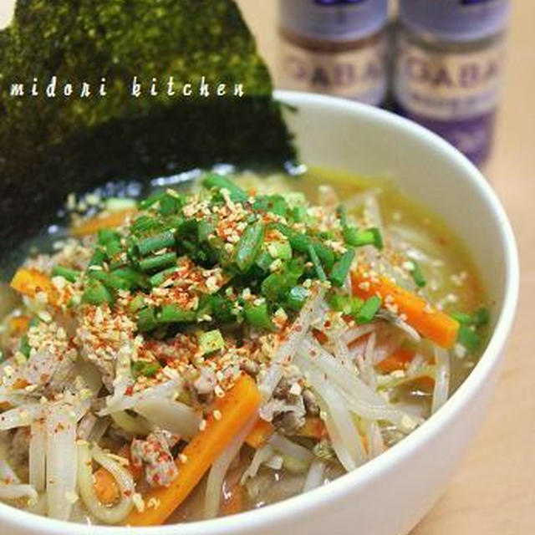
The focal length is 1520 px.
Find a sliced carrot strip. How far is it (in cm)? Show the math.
Position in the image: (202, 452)
Edges: (144, 524), (254, 382)
Size in the image = √((254 − 144)² + (524 − 382)²) = 180 px
Actual size ≈ 4.5 cm
Depth = focal length × actual size ÷ size in the image = 1520 × 4.5 ÷ 180 = 38.0 cm
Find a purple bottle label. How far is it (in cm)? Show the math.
Position in the image: (450, 93)
Edges: (399, 48), (491, 128)
Size in the image = √((491 − 399)² + (128 − 48)²) = 122 px
Actual size ≈ 4.6 cm
Depth = focal length × actual size ÷ size in the image = 1520 × 4.6 ÷ 122 = 57.3 cm
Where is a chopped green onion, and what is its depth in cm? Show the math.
Position in the image: (306, 244)
Edges: (273, 224), (333, 261)
Size in the image = √((333 − 273)² + (261 − 224)²) = 70 px
Actual size ≈ 1.9 cm
Depth = focal length × actual size ÷ size in the image = 1520 × 1.9 ÷ 70 = 41.3 cm
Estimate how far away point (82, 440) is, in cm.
38.9
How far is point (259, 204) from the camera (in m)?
0.425
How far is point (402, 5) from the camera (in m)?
0.578
